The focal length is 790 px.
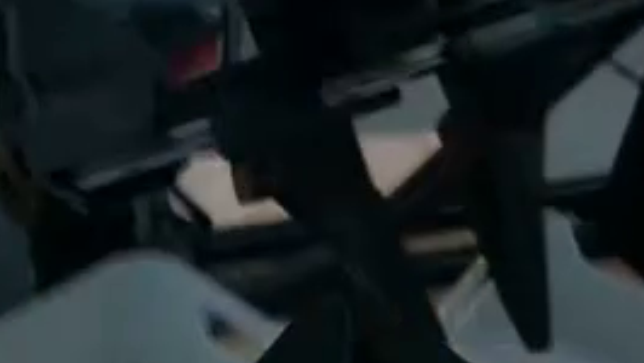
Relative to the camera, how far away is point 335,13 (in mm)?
196

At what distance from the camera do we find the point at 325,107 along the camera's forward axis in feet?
0.654

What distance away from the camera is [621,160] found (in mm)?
522

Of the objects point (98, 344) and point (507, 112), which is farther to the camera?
point (98, 344)

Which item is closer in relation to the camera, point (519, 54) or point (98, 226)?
point (519, 54)

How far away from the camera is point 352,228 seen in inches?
7.88

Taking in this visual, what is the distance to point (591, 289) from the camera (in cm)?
44.1

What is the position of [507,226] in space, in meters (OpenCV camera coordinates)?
(0.047, 0.012, 0.203)

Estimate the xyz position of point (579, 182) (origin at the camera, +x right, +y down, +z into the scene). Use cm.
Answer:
(18.1, 0.1, 56.0)

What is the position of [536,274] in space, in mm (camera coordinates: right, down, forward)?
(55, 24, 205)

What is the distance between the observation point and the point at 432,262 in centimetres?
47.7

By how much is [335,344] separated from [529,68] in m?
0.136

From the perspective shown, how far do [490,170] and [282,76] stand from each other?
0.059m

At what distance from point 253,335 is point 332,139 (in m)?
0.175

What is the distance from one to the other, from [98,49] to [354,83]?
191 millimetres

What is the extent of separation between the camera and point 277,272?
1.514ft

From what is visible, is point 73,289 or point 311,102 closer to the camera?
point 311,102

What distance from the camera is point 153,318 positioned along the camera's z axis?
0.378m

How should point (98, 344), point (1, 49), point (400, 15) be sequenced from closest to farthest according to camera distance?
point (400, 15), point (1, 49), point (98, 344)

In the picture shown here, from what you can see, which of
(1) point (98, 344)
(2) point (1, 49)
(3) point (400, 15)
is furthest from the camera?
(1) point (98, 344)

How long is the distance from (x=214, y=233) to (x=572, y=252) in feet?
0.690

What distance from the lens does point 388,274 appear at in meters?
0.203

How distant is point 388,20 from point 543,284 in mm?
79
